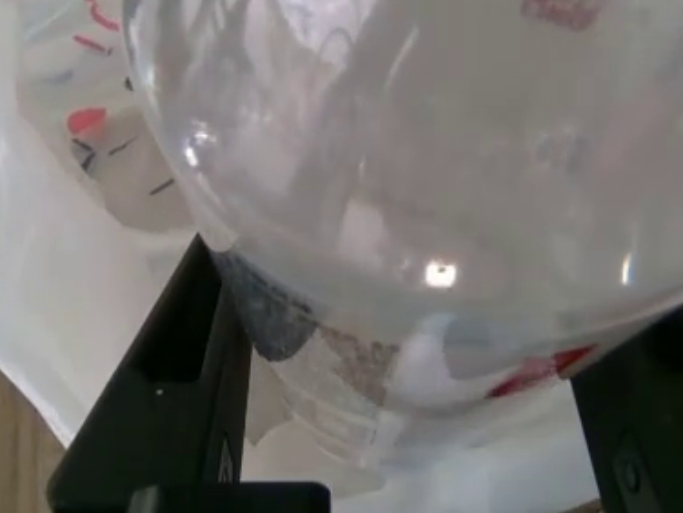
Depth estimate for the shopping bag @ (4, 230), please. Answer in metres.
Around 0.132 m
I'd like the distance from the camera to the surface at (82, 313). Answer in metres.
Around 0.145 m
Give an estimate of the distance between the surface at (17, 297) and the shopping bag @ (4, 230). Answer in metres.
Around 0.016 m
